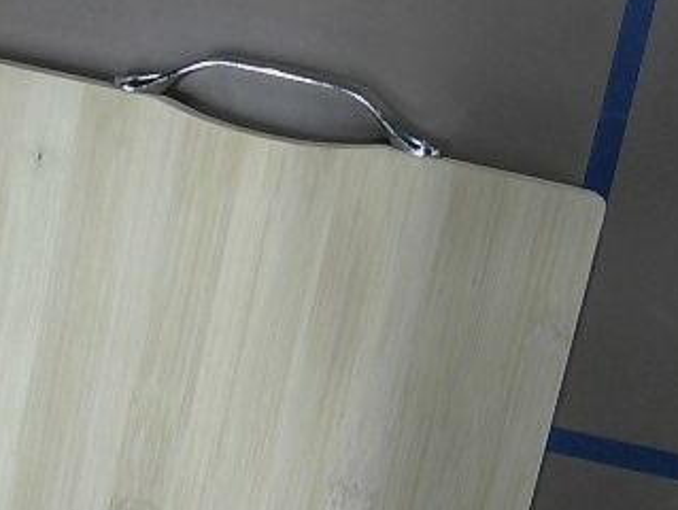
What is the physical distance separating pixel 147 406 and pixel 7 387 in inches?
2.10

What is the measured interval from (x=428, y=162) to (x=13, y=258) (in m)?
0.15

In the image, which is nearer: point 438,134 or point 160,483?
point 438,134

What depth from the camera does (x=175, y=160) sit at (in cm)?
35.1

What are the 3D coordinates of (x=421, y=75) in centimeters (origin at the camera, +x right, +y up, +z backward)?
(2.9, 6.4, -34.6)

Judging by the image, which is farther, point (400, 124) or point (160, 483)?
point (160, 483)

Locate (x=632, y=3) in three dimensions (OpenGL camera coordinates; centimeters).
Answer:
(10.1, 8.7, -33.5)

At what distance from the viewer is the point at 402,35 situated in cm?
34.4

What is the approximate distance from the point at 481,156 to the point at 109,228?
13.6 cm

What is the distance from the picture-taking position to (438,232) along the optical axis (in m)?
0.35

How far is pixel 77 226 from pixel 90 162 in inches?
0.94

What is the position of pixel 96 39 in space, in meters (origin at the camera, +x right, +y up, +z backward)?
(-0.088, 0.078, -0.353)

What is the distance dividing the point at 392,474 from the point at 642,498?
93 mm

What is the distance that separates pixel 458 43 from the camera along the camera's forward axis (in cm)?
34.3

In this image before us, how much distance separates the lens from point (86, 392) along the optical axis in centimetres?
36.9

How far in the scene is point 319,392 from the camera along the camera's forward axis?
1.189 feet

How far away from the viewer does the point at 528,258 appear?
0.35m

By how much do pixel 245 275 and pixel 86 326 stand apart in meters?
0.06

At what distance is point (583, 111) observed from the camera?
0.34m

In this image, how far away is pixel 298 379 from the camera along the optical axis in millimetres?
362
